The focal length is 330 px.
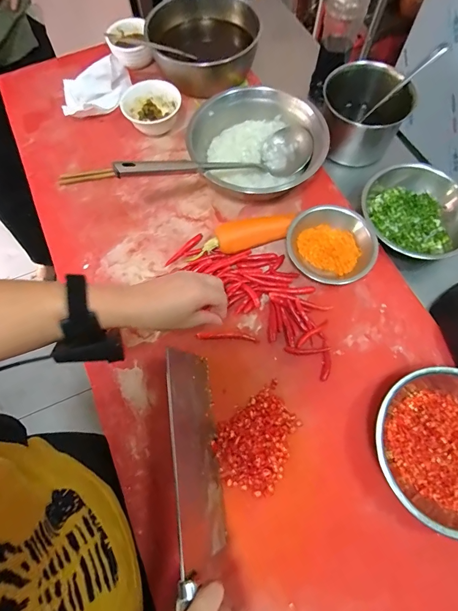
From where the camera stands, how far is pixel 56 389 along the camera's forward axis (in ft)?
4.088

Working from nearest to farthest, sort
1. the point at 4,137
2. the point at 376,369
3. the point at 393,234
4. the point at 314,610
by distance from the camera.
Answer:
the point at 314,610, the point at 376,369, the point at 393,234, the point at 4,137

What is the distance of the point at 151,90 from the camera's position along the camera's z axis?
2.068 feet

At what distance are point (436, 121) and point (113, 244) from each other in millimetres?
1379

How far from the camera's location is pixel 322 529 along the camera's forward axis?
411 mm

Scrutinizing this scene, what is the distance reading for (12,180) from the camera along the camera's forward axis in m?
0.981

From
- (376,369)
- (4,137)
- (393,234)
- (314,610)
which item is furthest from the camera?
(4,137)

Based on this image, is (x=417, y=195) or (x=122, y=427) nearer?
(x=122, y=427)

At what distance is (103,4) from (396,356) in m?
1.561

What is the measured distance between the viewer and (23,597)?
194 mm

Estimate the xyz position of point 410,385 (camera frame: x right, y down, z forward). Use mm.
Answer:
(250, 111, 459)

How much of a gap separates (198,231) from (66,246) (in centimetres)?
22.5

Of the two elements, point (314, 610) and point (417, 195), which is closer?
point (314, 610)

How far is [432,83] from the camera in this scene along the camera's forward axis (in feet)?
4.062

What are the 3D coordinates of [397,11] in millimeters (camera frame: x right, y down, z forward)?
(655, -1145, 1292)

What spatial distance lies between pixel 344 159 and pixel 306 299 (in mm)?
324

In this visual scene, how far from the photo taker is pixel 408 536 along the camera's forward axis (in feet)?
1.371

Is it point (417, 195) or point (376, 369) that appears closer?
point (376, 369)

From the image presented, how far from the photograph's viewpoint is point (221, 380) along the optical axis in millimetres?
481

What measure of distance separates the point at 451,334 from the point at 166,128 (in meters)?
0.603

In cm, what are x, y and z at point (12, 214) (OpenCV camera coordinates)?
(-68.1, -28.8, 104.6)

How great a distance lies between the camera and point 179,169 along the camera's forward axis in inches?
19.55

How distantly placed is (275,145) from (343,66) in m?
0.183
